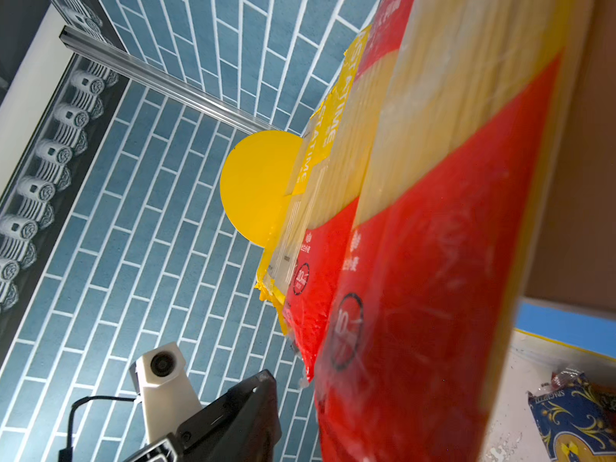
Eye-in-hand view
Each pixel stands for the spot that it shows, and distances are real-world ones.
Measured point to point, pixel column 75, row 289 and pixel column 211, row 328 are 28.2 centimetres apart.
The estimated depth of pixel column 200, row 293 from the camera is 65.0 centimetres.
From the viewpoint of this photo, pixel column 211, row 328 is 65.1 centimetres away.
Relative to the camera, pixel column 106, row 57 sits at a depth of 62.2 centimetres.
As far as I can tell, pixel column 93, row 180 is 61.2 centimetres from the camera.
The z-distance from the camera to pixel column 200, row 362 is 63.8 centimetres.
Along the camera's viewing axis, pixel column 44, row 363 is 56.3 centimetres out.
